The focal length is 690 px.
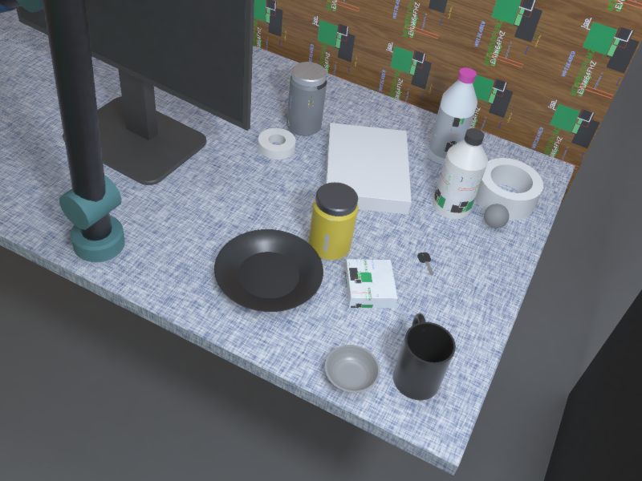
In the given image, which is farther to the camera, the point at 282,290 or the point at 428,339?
the point at 282,290

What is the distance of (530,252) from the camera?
1.17 m

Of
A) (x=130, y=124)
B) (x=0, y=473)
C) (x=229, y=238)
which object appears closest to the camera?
(x=229, y=238)

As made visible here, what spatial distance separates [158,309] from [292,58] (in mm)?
761

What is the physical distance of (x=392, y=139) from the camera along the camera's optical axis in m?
1.30

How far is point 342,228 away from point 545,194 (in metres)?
0.45

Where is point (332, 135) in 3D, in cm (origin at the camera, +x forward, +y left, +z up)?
(128.7, -2.2, 19.6)

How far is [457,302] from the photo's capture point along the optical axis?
1.08m

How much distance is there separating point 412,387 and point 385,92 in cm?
76.3

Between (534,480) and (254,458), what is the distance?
25.97 inches

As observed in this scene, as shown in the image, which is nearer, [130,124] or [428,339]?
[428,339]

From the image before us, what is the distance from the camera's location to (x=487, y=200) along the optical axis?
1219 mm

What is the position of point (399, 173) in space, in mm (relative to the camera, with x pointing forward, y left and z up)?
(1232, -140, 120)

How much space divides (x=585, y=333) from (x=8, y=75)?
1592 mm

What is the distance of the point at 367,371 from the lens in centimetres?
97.2

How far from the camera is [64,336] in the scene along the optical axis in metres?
1.76

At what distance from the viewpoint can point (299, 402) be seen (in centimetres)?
169.9

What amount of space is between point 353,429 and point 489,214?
726 millimetres

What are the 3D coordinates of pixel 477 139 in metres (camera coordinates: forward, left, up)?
(1.109, -0.252, 0.164)

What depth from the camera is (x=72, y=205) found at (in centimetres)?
98.7

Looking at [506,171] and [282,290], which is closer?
[282,290]

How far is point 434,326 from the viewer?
935 mm

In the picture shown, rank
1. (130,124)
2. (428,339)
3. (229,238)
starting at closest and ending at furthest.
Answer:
(428,339), (229,238), (130,124)
